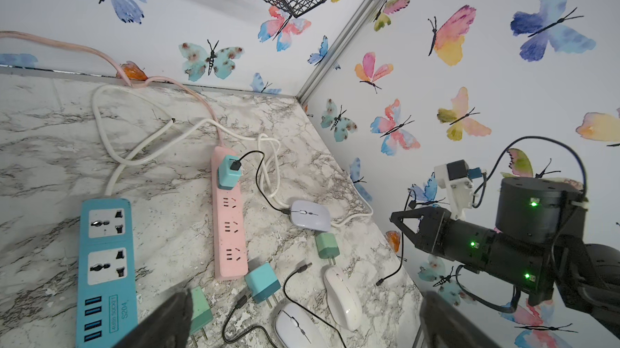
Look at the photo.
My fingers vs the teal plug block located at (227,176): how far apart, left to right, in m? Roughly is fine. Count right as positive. -0.12
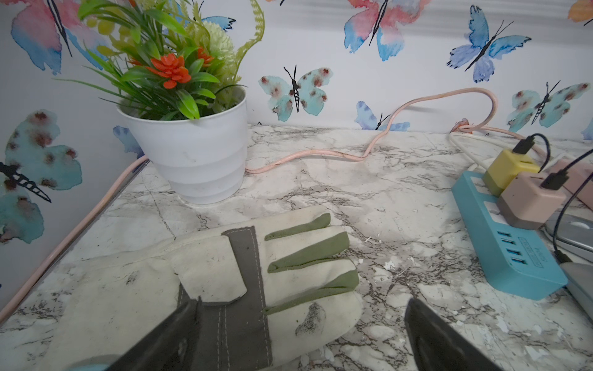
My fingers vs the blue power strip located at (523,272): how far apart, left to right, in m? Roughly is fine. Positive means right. 0.21
